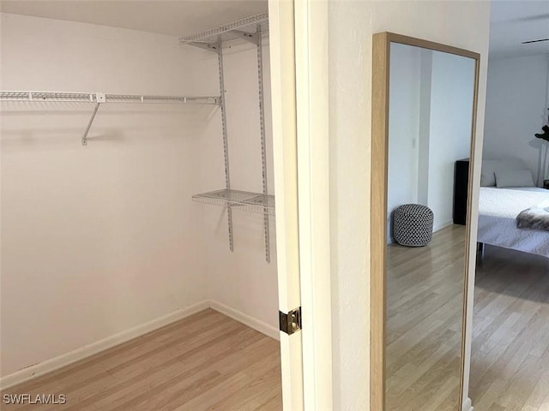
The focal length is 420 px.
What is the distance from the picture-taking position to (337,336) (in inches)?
50.5

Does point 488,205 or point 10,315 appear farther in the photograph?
point 488,205

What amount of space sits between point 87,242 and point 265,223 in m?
1.17

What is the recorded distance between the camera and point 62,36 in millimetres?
2529

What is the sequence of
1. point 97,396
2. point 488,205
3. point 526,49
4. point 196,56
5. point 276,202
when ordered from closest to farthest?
point 276,202 < point 97,396 < point 196,56 < point 488,205 < point 526,49

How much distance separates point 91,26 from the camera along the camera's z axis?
263 cm

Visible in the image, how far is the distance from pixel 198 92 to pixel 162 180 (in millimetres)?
720

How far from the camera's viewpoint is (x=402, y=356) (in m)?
1.59

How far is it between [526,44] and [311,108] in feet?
16.0

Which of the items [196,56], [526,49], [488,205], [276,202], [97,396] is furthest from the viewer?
[526,49]

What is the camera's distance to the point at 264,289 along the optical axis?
301 centimetres

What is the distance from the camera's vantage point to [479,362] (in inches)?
104

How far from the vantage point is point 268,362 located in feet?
8.93

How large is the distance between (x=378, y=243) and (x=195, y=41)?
215 centimetres

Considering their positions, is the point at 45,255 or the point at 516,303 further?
the point at 516,303

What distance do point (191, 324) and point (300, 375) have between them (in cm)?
216

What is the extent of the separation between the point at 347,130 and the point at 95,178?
6.81 feet

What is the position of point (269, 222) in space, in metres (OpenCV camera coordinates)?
(-0.03, 0.11, 2.88)

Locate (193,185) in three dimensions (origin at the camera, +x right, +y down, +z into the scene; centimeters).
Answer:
(-63, -16, 328)

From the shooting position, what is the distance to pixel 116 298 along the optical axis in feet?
9.68

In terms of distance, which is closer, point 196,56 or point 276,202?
point 276,202

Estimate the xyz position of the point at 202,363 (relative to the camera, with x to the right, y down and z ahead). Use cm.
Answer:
(-47, 102, 274)

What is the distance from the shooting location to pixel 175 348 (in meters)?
2.93
